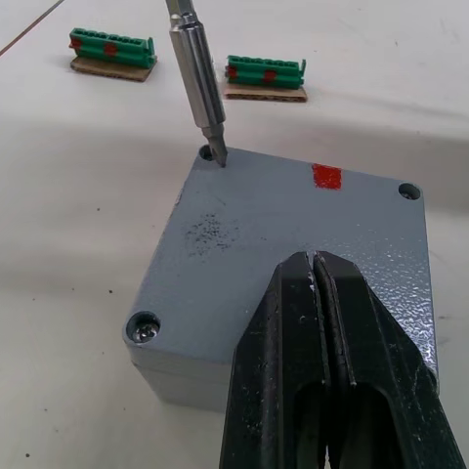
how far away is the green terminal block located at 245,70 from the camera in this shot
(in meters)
0.225 meters
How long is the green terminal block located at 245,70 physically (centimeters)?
4.6 centimeters
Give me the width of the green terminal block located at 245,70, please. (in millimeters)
15 millimeters
